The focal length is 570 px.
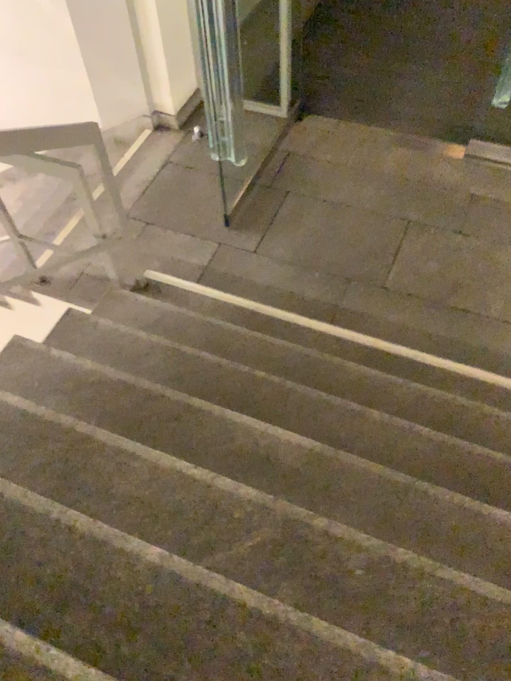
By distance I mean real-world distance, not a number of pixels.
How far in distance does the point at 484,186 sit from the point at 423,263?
83cm

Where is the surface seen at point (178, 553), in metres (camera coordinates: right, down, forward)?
(-0.21, 0.60, 1.54)

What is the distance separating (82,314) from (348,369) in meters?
1.23

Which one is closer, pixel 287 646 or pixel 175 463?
pixel 287 646

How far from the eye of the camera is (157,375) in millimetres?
2260

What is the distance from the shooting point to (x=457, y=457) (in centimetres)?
208

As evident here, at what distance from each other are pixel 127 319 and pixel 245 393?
2.53 feet

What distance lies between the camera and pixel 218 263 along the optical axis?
10.8 ft

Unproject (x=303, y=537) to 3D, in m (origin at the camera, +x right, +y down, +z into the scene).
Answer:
(0.14, 0.57, 1.58)

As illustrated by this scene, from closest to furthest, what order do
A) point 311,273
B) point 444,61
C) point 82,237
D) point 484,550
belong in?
point 484,550, point 311,273, point 82,237, point 444,61

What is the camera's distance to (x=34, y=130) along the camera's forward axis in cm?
199

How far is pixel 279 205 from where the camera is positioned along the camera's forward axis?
11.8 feet

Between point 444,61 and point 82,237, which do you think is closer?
point 82,237

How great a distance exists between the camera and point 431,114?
4.11 metres

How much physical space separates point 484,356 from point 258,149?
209cm

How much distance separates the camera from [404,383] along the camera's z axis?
2.53 meters

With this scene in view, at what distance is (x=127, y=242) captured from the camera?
3352 millimetres

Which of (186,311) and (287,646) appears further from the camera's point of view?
(186,311)

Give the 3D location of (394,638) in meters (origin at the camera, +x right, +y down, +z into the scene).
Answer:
(0.35, 0.76, 1.42)

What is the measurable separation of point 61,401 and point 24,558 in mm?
696

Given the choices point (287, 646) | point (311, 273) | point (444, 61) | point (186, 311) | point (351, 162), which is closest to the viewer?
point (287, 646)

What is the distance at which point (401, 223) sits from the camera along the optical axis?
3.46 metres

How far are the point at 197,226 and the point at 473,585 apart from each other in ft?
8.44
